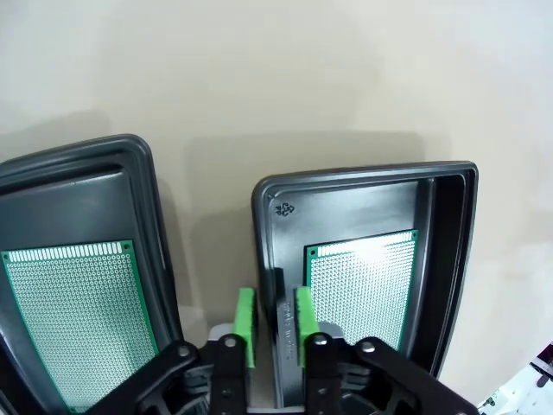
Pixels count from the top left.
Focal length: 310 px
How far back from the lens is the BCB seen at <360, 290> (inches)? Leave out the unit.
7
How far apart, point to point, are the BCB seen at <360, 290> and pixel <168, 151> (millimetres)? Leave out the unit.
128
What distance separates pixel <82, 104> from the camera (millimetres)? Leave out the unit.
118
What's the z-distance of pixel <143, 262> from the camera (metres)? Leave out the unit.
0.14
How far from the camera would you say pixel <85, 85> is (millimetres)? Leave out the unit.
116
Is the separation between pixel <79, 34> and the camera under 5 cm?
no
